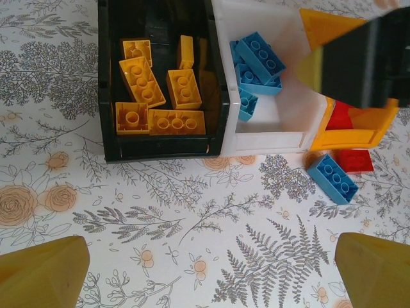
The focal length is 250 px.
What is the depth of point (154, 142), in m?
0.248
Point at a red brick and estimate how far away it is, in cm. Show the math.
Position in the image: (353, 161)
Opposite edges: (355, 150), (355, 172)
Span in the image = 172 − 150 = 22 px
Real span ≈ 3.1 cm
Distance = focal length × real span / span in the image = 250 × 3.1 / 22 = 35.2 cm
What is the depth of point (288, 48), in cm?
32.7
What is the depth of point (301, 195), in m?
0.330
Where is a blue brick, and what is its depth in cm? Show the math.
Position in the image: (332, 179)
Opposite edges: (315, 160), (350, 200)
Span in the image = √((350 − 315)² + (200 − 160)²) = 53 px
Real span ≈ 6.9 cm
Distance = focal length × real span / span in the image = 250 × 6.9 / 53 = 32.5 cm
